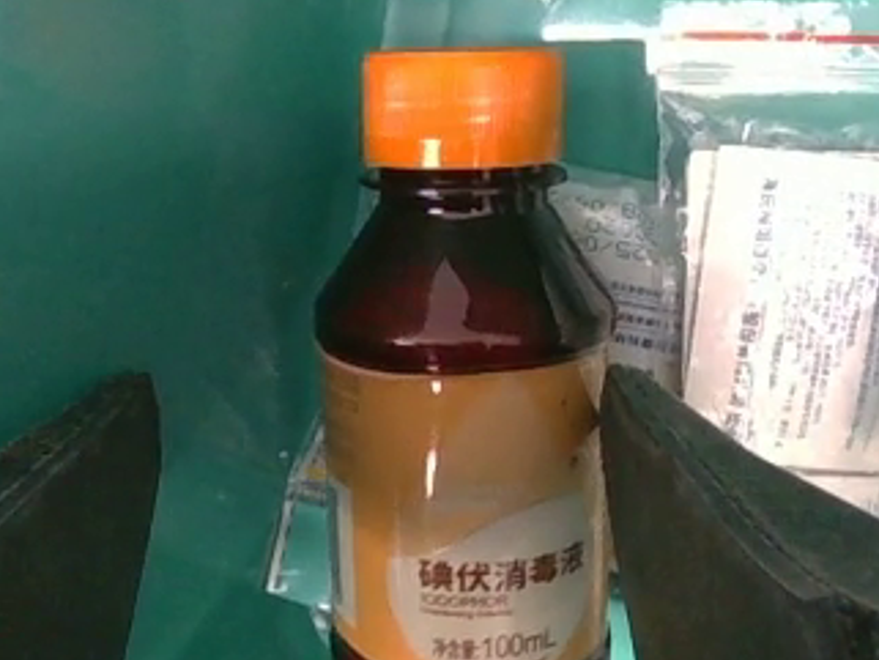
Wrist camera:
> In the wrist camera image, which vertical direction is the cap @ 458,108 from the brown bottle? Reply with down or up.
up
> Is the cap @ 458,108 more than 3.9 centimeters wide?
no
